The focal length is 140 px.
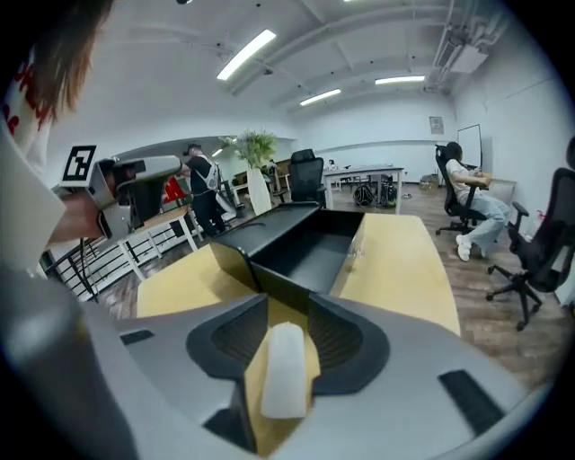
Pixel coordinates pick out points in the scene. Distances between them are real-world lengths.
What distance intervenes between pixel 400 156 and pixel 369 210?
10.551 ft

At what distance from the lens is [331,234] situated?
330mm

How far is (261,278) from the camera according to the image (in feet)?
0.60

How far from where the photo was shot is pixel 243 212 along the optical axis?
340.8 cm

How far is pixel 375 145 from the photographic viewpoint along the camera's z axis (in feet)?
11.91

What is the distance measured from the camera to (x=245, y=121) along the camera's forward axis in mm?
3224

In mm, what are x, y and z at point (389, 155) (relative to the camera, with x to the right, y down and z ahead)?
(3396, -2404, 3545)

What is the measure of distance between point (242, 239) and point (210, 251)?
0.717ft

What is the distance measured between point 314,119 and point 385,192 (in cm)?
410.9

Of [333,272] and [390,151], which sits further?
[390,151]

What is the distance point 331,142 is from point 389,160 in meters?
2.13

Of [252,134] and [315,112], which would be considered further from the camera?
[315,112]

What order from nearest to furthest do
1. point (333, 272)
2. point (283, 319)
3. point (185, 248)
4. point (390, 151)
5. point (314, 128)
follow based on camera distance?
point (283, 319), point (333, 272), point (185, 248), point (390, 151), point (314, 128)

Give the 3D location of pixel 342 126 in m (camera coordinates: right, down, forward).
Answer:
(1.949, -3.567, 3.880)

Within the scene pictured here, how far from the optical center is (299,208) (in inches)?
14.03

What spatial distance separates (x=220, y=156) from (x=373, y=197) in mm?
7415

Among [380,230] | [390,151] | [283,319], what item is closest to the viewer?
[283,319]

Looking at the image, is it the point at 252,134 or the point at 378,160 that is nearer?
the point at 252,134

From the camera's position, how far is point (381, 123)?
3142 millimetres

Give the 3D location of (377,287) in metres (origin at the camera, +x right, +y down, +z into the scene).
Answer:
(0.136, 0.089, 0.171)

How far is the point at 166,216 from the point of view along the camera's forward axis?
5.281 ft

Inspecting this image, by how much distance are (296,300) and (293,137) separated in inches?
238.15

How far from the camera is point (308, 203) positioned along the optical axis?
35.5 cm
